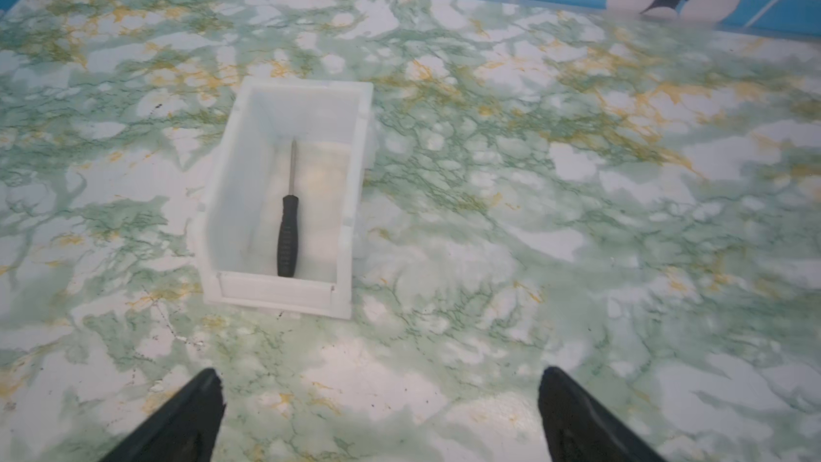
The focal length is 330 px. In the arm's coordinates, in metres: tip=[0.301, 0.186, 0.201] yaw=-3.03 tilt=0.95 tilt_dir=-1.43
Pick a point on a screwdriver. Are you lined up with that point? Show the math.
Screwdriver: at (288, 227)
Going straight down, the gripper lands at: (378, 382)
Error right in the image ≈ -0.081 m
Error up in the image ≈ 0.119 m
Image right, in the arm's axes = (cos(yaw), sin(yaw)) = (cos(-3.03), sin(-3.03)) = (-0.994, -0.111)
Image up, in the arm's axes = (-sin(yaw), cos(yaw)) = (0.111, -0.994)
Move = error right * image right + error up * image up = -0.081 * (-0.994, -0.111) + 0.119 * (0.111, -0.994) = (0.094, -0.109) m
Goal = tip + move = (0.301, 0.186) + (0.094, -0.109) = (0.395, 0.077) m
Distance to move = sqrt(0.094^2 + (-0.109)^2) = 0.144 m
Lined up (within 0.02 m)? 0.144 >= 0.02, so no
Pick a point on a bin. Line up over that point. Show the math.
Bin: at (275, 291)
Going straight down, the gripper lands at: (378, 382)
Error right in the image ≈ -0.080 m
Error up in the image ≈ 0.059 m
Image right, in the arm's axes = (cos(yaw), sin(yaw)) = (cos(-3.03), sin(-3.03)) = (-0.994, -0.111)
Image up, in the arm's axes = (-sin(yaw), cos(yaw)) = (0.111, -0.994)
Move = error right * image right + error up * image up = -0.080 * (-0.994, -0.111) + 0.059 * (0.111, -0.994) = (0.086, -0.050) m
Goal = tip + move = (0.301, 0.186) + (0.086, -0.050) = (0.387, 0.136) m
Distance to move = sqrt(0.086^2 + (-0.050)^2) = 0.099 m
Lined up before moving (within 0.02 m)? 0.099 >= 0.02, so no
